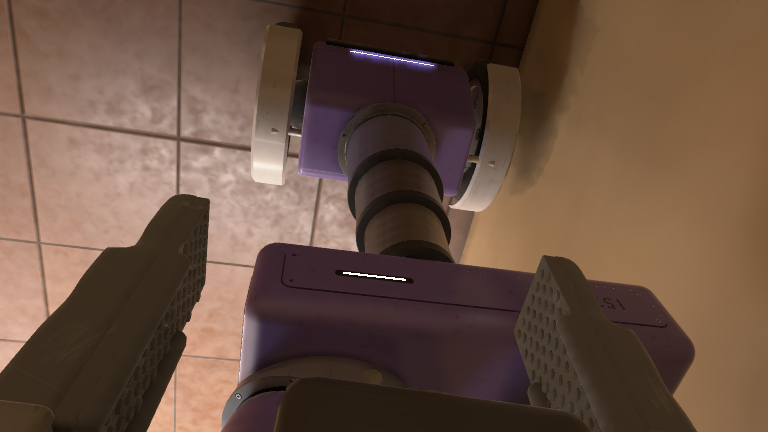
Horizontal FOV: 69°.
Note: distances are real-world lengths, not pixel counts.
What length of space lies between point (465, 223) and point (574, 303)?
5.026 ft

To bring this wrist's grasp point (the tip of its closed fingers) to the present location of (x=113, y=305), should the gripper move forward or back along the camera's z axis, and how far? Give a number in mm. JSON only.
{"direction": "back", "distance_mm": 55}

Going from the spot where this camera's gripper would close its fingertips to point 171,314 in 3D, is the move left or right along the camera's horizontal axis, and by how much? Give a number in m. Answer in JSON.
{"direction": "left", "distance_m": 0.044}

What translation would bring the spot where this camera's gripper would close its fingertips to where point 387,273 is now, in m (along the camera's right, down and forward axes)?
(0.006, 0.033, 0.311)

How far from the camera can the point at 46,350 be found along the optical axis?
9.0 centimetres

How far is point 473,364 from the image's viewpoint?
44.9 cm

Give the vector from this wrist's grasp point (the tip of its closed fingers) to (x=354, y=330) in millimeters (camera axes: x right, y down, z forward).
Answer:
(-19, 72, 266)

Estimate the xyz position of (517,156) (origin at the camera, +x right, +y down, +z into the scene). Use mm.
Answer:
(327, -146, 1366)

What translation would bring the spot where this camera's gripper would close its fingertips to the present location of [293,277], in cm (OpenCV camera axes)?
(-6.8, 3.3, 28.1)

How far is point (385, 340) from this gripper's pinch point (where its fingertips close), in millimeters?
284

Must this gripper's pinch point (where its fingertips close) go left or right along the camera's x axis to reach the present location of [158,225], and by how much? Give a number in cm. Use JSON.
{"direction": "left", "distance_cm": 4.9}

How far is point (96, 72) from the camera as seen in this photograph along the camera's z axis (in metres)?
1.367

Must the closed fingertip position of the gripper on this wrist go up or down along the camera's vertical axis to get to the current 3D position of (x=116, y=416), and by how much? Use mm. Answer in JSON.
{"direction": "down", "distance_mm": 21}

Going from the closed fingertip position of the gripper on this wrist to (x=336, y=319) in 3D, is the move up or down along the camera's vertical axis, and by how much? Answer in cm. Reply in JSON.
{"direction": "down", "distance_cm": 6.3}

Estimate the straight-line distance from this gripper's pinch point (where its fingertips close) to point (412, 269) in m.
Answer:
0.326

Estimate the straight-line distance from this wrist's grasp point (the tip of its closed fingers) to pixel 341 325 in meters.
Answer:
0.273

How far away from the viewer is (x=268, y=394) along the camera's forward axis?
416 mm

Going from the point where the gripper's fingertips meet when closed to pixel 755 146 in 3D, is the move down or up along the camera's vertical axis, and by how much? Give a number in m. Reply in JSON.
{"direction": "up", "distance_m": 0.095}

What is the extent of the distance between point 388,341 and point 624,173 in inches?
24.86

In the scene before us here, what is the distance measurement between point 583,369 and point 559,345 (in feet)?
0.056
